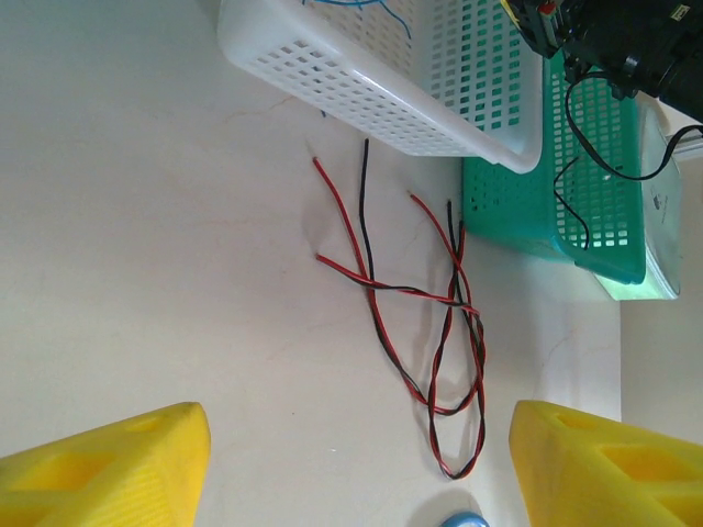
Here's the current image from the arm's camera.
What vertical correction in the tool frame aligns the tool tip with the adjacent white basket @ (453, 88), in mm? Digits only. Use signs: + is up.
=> 46
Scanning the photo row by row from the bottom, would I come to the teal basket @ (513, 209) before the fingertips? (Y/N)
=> N.
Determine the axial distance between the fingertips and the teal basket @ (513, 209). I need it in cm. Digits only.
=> 29.4
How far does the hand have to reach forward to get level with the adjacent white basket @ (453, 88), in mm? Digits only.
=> 343
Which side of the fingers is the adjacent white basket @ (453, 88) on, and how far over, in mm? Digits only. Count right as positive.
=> 86
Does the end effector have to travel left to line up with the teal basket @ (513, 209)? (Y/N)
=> N.
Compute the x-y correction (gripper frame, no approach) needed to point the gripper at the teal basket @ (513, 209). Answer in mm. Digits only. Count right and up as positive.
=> [138, -50]
